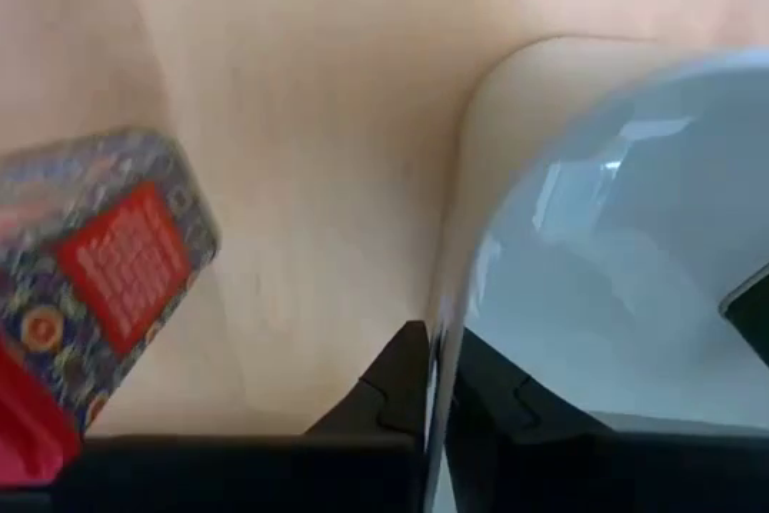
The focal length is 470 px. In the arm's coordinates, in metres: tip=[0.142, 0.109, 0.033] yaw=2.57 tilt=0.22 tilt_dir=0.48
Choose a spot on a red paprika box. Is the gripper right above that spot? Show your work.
Red paprika box: at (73, 233)
Where the gripper would land: (434, 244)
Gap right in the image ≈ -0.074 m
Gap up in the image ≈ 0.028 m
Image right, in the arm's axes = (cos(yaw), sin(yaw)) = (cos(2.57), sin(2.57)) = (-0.841, 0.541)
Image up, in the arm's axes = (-sin(yaw), cos(yaw)) = (-0.541, -0.841)
Move = gap right · image right + gap up · image up = -0.074 · (-0.841, 0.541) + 0.028 · (-0.541, -0.841) = (0.047, -0.064) m
New position = tip + move = (0.142, 0.109) + (0.047, -0.064) = (0.189, 0.045) m
Distance to move = √(0.047² + (-0.064)²) = 0.079 m
Lined up (within 0.02 m)? 0.079 ≥ 0.02, so no
